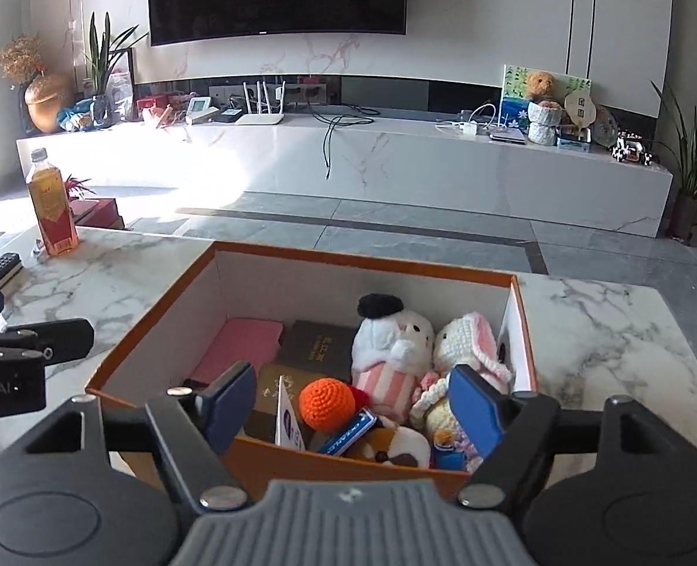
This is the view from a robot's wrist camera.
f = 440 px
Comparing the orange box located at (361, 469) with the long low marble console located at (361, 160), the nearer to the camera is the orange box.
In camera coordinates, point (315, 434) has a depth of 0.33 metres.
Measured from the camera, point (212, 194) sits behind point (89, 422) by 1.85 metres.
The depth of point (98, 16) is 1.74 metres.
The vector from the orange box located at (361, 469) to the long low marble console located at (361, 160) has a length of 1.62 metres.
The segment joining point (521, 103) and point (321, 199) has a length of 0.96 metres.
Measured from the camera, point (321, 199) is 1.83 metres away.
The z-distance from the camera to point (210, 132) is 1.77 metres.
